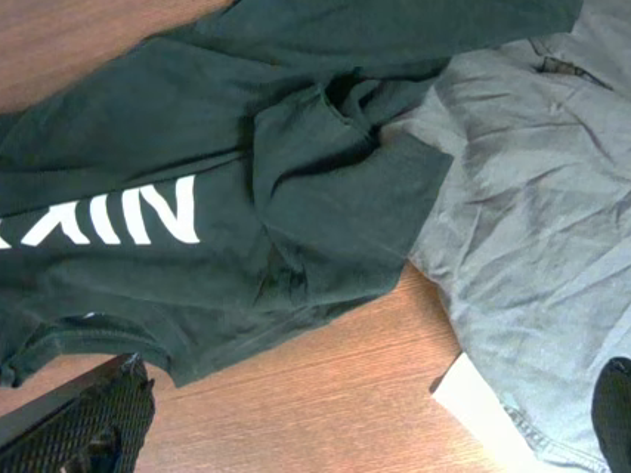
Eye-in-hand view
Compared with panning right, does panning the camera left carry less or more chance of the fabric at (164, 216) blocking the middle of the view?
=> more
Pushing the grey garment at (624, 241) rightward: does that bring it nearer the image centre?
=> no
